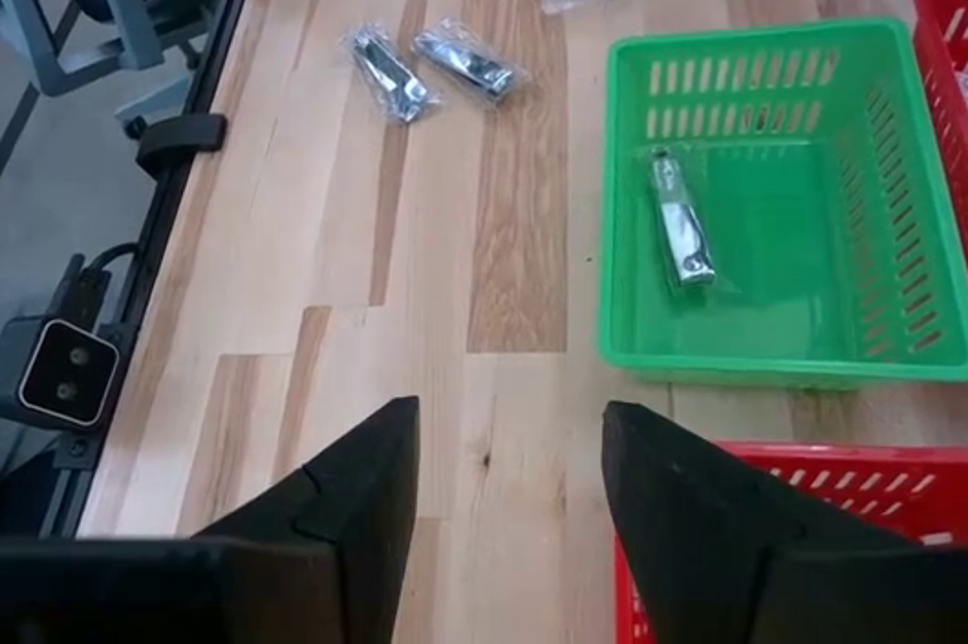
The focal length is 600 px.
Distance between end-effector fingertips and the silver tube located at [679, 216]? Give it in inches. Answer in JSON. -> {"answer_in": 7.6}
